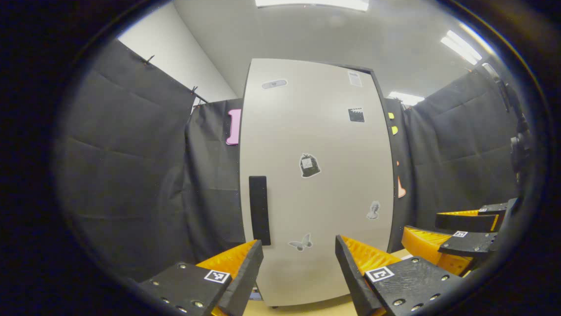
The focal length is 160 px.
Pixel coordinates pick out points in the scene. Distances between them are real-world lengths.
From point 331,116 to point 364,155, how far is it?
0.130 meters

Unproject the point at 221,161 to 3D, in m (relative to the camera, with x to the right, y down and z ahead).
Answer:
(-0.415, 0.027, 1.059)

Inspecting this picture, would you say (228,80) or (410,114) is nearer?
(410,114)

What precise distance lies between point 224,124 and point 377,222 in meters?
1.190

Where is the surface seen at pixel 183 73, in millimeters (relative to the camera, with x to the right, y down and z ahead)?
(-1279, -1214, 1455)

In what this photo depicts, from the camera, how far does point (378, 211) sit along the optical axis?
1.022ft

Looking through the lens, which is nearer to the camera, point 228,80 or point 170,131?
point 170,131

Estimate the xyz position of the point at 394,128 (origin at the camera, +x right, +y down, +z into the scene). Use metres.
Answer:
(0.808, -0.240, 0.894)

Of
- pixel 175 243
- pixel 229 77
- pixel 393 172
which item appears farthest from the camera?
pixel 229 77

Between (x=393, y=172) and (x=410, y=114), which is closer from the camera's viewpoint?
(x=393, y=172)

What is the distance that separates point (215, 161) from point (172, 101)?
2.155ft

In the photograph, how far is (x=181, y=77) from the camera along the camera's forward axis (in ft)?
4.653

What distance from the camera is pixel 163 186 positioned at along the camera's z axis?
2.604 feet

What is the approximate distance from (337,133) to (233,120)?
40.38 inches

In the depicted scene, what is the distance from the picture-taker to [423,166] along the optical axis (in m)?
0.697

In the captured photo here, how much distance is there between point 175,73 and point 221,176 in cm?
159.0

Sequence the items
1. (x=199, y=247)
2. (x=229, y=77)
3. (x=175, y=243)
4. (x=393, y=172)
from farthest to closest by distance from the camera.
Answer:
1. (x=229, y=77)
2. (x=199, y=247)
3. (x=175, y=243)
4. (x=393, y=172)

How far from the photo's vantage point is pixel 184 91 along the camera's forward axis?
1.073m

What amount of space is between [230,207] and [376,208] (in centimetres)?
87.2

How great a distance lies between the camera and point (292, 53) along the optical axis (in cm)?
187.7

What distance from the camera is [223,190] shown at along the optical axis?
3.210 ft

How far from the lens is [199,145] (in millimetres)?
1067

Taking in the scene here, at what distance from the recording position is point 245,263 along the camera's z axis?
0.298 feet
